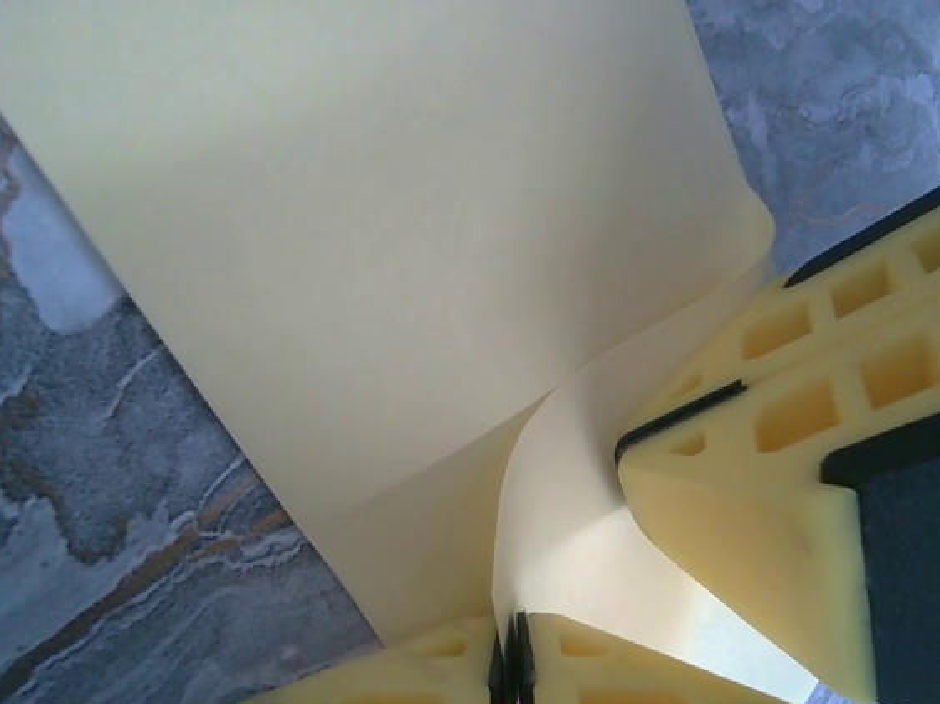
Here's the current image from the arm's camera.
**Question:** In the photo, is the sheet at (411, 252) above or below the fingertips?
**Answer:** above

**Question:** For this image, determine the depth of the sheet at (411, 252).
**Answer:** approx. 8.3 cm

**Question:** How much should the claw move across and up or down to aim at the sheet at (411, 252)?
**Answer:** left by 1.3 cm, then up by 5.3 cm

